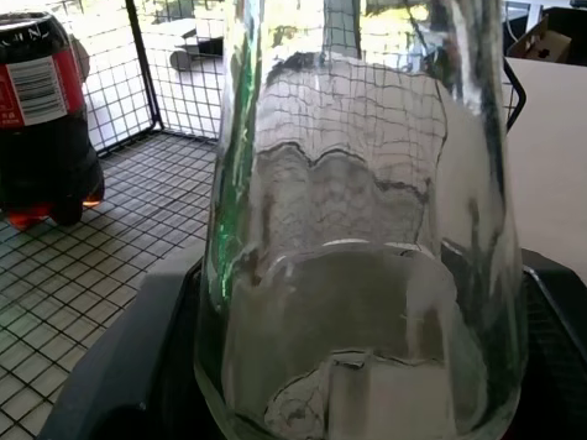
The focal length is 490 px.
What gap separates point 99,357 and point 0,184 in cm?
25.5

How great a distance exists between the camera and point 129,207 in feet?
1.039

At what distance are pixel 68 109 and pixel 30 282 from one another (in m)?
0.094

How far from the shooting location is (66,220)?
0.294m

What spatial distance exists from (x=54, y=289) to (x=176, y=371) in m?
0.214

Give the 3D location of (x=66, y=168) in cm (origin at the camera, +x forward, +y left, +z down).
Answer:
(27.5, 12.7, -2.9)

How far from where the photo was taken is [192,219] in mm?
301

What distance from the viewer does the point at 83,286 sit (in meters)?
0.251

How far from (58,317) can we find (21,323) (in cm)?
1.7

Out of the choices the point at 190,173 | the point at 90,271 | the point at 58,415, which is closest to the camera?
the point at 58,415

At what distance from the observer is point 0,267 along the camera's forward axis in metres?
0.266

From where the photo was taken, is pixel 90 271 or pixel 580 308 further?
pixel 90 271

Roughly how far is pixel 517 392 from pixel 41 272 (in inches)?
10.09

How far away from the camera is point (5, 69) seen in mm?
237

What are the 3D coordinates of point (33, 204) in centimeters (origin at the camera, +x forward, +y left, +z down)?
(28.3, 14.9, -0.9)

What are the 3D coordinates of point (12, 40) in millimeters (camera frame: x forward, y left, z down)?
(236, 134, -86)

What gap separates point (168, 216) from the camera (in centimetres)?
30.4

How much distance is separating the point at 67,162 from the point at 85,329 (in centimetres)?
10.1

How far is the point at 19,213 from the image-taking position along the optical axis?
0.287 m

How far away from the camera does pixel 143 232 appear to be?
0.952 feet

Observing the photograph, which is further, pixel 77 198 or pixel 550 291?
pixel 77 198

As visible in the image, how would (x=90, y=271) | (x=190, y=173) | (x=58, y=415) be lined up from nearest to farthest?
(x=58, y=415)
(x=90, y=271)
(x=190, y=173)

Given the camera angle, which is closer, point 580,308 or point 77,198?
point 580,308
